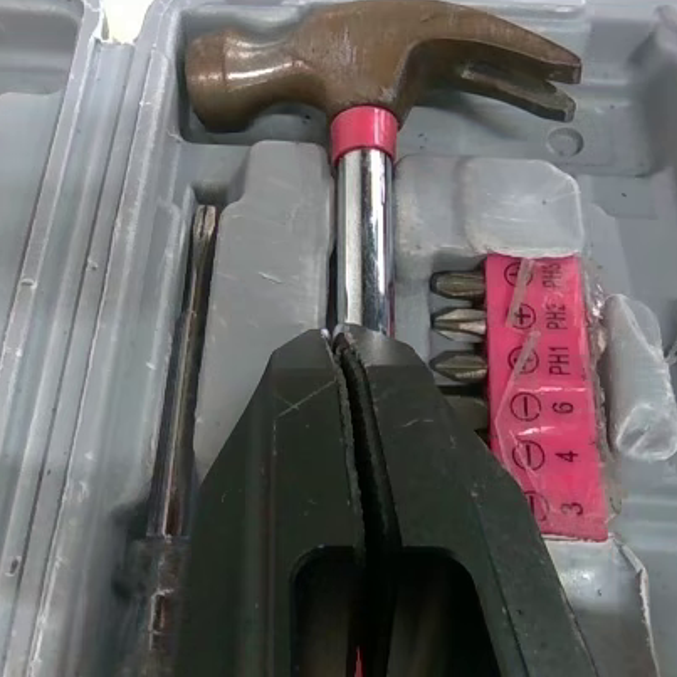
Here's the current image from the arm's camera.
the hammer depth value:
128 mm.
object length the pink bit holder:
45 mm.
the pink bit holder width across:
17 mm.
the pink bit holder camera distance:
103 mm.
